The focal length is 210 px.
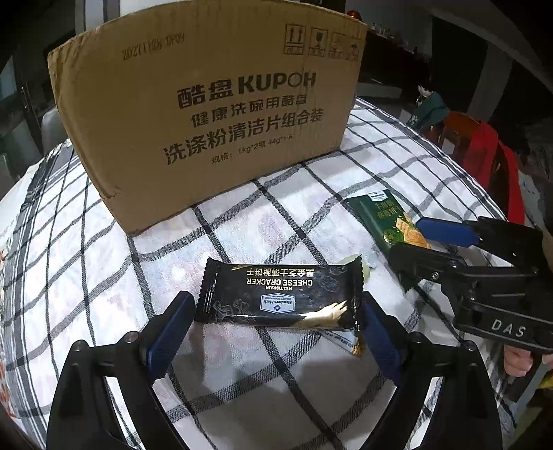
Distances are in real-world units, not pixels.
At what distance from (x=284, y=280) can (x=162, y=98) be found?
4.77 inches

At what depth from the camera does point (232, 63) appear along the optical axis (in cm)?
9.1

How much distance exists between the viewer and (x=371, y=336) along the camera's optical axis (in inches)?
3.32

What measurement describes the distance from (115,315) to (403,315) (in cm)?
19.6

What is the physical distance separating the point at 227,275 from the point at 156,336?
0.185 ft

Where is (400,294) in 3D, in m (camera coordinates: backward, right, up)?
(-0.126, 0.089, -0.041)

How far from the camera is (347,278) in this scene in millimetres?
108

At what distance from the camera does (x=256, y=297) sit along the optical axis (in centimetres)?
11.0

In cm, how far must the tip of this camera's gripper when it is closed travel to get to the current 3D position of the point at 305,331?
3.3

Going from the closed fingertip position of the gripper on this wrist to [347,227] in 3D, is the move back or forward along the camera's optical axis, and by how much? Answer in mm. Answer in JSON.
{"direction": "forward", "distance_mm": 28}

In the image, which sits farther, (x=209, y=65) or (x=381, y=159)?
(x=381, y=159)

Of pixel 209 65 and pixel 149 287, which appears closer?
pixel 209 65

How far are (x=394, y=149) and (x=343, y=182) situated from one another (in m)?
0.136

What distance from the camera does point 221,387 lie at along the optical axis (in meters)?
0.091

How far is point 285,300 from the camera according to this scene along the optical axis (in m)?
0.108

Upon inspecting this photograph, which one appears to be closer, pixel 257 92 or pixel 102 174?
pixel 102 174

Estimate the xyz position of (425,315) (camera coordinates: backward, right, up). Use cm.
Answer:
(-11.6, 10.9, -5.7)

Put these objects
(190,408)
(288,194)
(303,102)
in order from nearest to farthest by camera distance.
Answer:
1. (190,408)
2. (303,102)
3. (288,194)

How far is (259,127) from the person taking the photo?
5.54 inches

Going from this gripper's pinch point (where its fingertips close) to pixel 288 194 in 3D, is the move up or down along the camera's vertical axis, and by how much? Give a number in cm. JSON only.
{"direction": "up", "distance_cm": 7.0}

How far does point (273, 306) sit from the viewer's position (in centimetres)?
10.7

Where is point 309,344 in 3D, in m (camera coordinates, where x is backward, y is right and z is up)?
(-0.108, 0.020, -0.062)

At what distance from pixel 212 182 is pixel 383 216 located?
0.453ft

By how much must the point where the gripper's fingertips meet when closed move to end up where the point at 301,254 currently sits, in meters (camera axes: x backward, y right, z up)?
(-0.013, 0.019, 0.022)

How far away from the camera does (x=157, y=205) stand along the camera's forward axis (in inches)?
5.41

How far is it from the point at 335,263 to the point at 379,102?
3331mm

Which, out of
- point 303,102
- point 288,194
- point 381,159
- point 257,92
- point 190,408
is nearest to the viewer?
point 190,408
